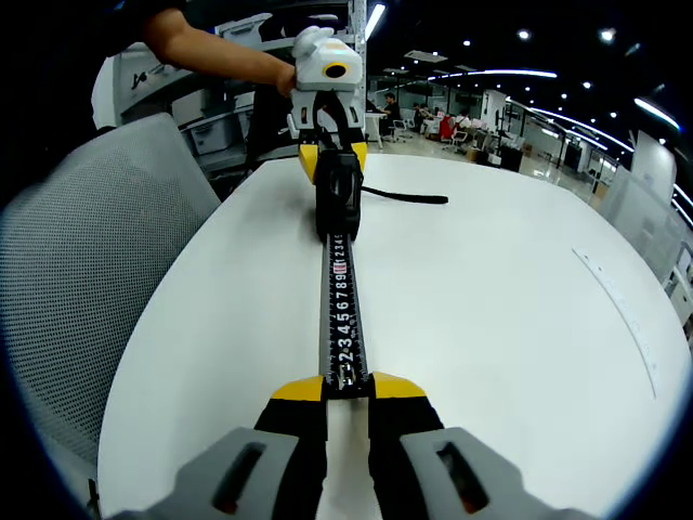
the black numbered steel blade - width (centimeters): 2.6
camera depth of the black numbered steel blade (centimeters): 12.2
